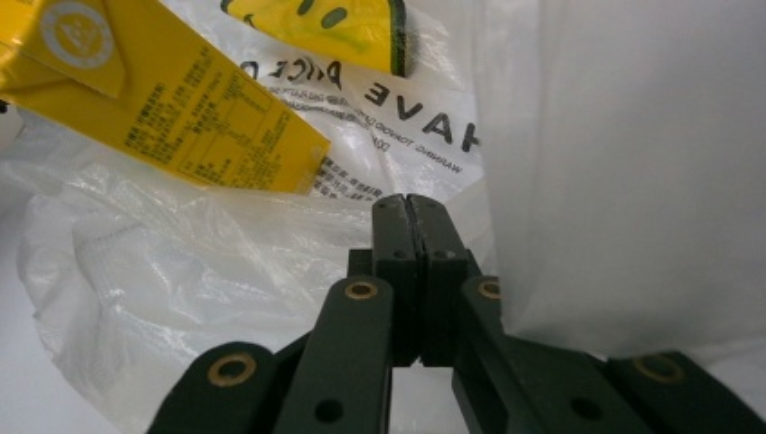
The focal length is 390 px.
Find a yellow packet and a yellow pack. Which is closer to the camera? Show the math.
Yellow packet: at (349, 29), depth ≈ 16.6 cm
Yellow pack: at (111, 67), depth ≈ 10.1 cm
Comparison: 10.1 < 16.6
Answer: yellow pack
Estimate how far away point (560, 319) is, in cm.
6.1
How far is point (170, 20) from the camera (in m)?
0.107
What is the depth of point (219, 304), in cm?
16.2
